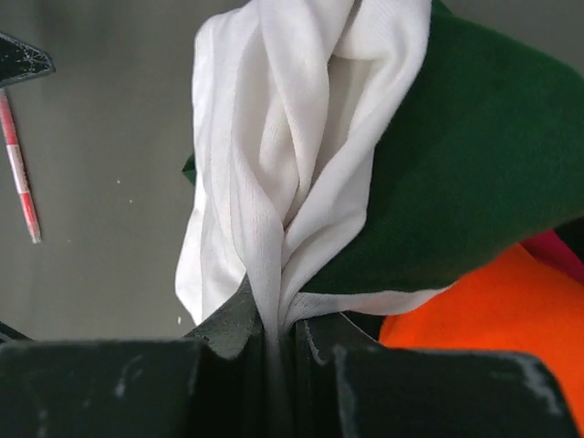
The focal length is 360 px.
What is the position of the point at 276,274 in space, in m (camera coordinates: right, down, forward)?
(-0.004, 0.014, 0.094)

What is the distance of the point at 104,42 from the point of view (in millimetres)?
305

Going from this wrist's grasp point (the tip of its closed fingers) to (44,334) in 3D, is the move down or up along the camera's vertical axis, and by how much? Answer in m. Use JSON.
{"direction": "down", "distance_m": 0.108}

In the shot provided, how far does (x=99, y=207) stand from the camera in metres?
0.344

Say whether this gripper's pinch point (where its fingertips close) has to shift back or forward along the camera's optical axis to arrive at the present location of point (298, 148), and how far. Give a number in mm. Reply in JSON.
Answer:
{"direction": "back", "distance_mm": 47}

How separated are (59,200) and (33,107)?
9.1cm

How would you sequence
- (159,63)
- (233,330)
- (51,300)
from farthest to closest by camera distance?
(51,300) → (159,63) → (233,330)

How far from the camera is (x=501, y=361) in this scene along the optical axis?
3.3cm

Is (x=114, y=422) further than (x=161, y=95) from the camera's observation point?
No

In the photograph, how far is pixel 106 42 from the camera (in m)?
0.305

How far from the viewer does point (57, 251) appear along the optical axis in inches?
14.60

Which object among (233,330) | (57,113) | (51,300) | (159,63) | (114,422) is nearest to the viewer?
(114,422)

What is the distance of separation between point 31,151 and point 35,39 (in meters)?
0.103

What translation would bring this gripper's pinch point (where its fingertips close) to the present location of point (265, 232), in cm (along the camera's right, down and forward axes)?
(-0.3, -1.7, -5.5)

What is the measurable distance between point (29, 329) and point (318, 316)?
0.454 metres

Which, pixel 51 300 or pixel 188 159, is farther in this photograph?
pixel 51 300

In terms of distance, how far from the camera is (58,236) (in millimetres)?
366

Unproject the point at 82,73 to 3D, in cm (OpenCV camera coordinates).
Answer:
(-18.8, -13.4, 31.8)

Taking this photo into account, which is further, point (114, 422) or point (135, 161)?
point (135, 161)

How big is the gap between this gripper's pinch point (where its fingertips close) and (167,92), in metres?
0.222

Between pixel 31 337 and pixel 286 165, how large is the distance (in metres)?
0.454

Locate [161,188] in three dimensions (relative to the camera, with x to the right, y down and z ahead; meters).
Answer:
(-0.118, -0.030, 0.321)

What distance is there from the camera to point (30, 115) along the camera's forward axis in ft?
1.124

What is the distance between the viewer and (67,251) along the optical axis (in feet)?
1.204

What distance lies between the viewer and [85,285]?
1.214ft

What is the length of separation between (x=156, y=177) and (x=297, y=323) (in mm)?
271

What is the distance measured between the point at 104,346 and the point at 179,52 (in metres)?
0.305
